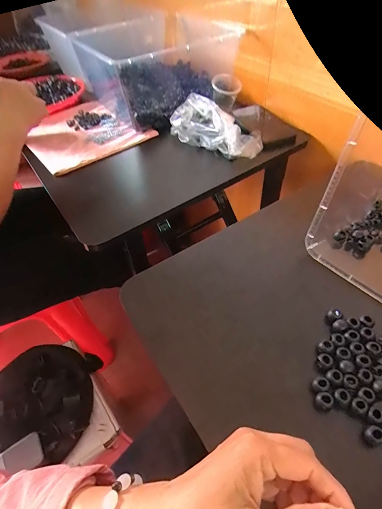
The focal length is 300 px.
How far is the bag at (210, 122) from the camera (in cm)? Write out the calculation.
Endpoints: (178, 106), (253, 158)
Physical size ≈ 18.1 cm
Size in the image = √((253 − 178)² + (158 − 106)²) = 91 px
Distance = focal length × physical size ÷ size in the image = 300 × 18.1 ÷ 91 = 59.7 cm
